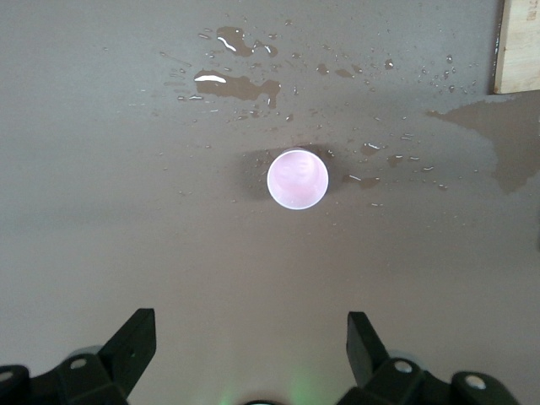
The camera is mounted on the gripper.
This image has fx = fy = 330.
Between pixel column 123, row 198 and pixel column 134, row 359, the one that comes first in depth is pixel column 134, row 359.
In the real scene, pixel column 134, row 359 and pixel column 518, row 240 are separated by 23.9 in, point to point.
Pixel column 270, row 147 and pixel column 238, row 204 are 4.0 in apart.
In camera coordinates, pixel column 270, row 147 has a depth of 18.9 in.
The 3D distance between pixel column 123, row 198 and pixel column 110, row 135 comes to 3.8 in.
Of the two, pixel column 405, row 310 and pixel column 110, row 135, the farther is pixel column 405, row 310.
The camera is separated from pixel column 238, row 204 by 20.1 in.
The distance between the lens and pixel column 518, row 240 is 20.8 in.
